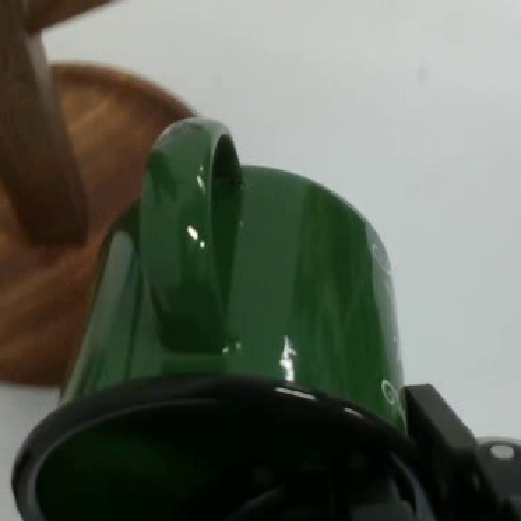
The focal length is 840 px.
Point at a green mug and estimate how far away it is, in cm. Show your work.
Pixel: (240, 349)
Edge pixels: (88, 320), (404, 448)
Size in pixels = √((404 − 88)² + (448 − 320)²) = 341 px
Real size ≈ 6.5 cm
Distance = focal length × real size ÷ size in pixels = 840 × 6.5 ÷ 341 = 16.0 cm
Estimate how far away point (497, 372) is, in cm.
35.2
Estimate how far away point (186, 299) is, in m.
0.140
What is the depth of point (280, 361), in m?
0.149
